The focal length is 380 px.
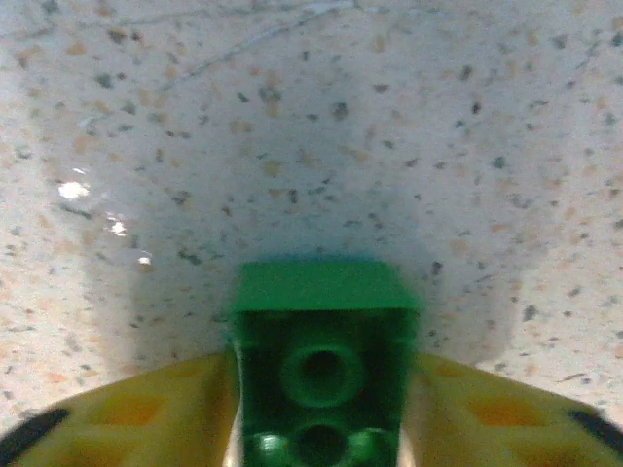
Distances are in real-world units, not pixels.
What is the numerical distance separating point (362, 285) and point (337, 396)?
0.02 metres

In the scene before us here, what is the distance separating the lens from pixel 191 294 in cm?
8.3

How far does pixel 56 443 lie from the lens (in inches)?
2.16

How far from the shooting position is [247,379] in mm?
78

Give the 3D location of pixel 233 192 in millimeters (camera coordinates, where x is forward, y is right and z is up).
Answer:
(77, -16, 8)

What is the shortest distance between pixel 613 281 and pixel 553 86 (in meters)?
0.05

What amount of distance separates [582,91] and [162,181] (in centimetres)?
8.8

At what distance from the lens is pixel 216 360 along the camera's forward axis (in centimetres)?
8.3

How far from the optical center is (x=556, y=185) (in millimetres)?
82

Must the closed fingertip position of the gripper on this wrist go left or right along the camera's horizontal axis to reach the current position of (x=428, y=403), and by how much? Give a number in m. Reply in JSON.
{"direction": "right", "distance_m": 0.022}

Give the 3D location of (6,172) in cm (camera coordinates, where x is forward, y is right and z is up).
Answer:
(7.3, -5.9, 1.2)

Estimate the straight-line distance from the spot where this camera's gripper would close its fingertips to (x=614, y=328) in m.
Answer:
0.08

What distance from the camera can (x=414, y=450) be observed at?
0.08m

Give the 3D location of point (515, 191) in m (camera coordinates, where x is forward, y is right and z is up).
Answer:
(0.082, 0.044, 0.009)

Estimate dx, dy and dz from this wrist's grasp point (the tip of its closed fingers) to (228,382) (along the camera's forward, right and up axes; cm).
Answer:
(-0.5, -2.1, -0.1)

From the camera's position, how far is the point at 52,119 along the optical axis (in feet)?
0.23

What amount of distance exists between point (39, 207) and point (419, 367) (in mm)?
85

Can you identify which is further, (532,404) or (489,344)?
(489,344)

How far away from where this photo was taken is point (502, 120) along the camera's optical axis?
0.08m

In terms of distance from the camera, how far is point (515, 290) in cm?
8.9

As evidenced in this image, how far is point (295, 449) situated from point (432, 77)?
0.08m

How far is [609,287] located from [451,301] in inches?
1.57
